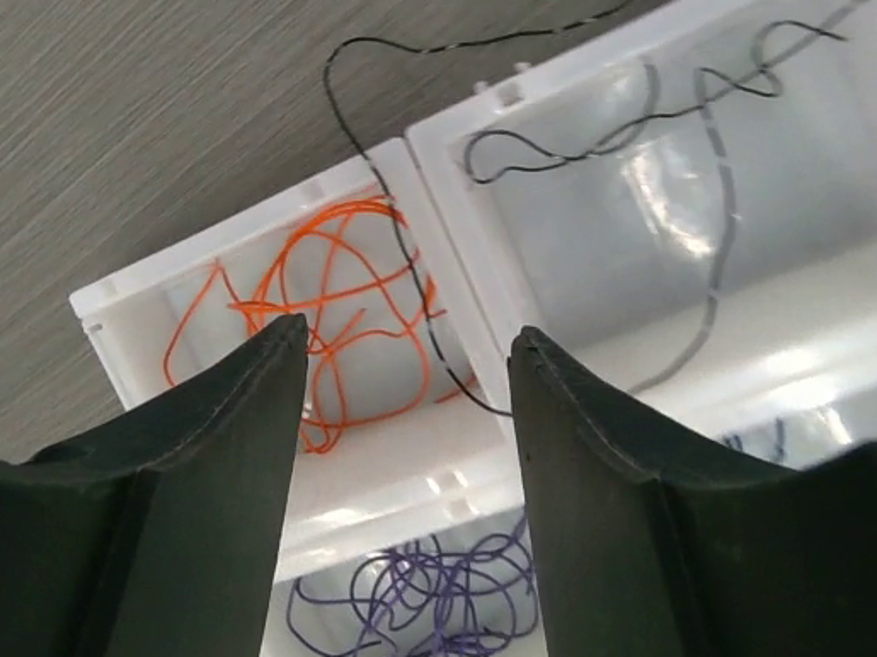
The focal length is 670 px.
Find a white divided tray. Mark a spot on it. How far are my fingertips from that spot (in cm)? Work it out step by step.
Where the fingertips would meet: at (405, 333), depth ≈ 14.9 cm
White divided tray: at (595, 249), depth ≈ 28.3 cm
Forward = object depth − fingertip depth = 28.3 − 14.9 = 13.4 cm
Right of the fingertips ≈ 7.8 cm
Down from the fingertips ≈ -1.9 cm
Distance = √(forward² + right² + down²) = √(13.4² + 7.8² + (-1.9)²) = 15.6 cm
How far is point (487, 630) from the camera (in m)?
0.317
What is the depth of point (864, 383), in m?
0.200
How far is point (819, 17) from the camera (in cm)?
24.9
